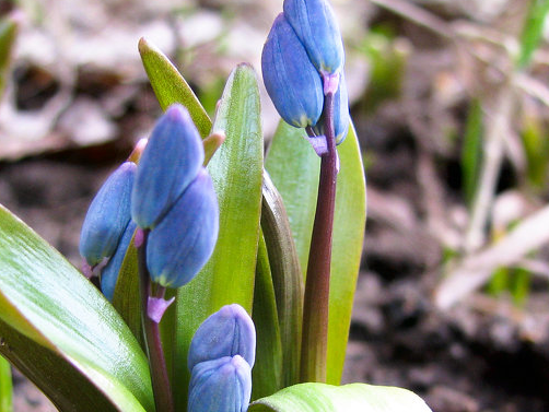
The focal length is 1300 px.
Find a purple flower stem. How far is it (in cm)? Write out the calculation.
Pixel: (320, 250)
Endpoints: (311, 380), (333, 74)
Apparent size = √((333 − 311)² + (380 − 74)²) = 307 px
True size ≈ 4.0 cm
Distance = focal length × true size ÷ apparent size = 1300 × 4.0 ÷ 307 = 16.9 cm
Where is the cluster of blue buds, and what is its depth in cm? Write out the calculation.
Pixel: (155, 208)
Endpoints: (112, 296), (194, 124)
Apparent size = √((194 − 112)² + (296 − 124)²) = 191 px
True size ≈ 2.2 cm
Distance = focal length × true size ÷ apparent size = 1300 × 2.2 ÷ 191 = 15.0 cm
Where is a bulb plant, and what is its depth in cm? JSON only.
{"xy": [229, 356], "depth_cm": 15.9}
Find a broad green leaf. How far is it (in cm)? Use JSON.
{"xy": [57, 358], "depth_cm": 15.5}
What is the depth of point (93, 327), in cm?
15.9
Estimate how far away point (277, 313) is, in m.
0.176
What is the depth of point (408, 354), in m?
0.270
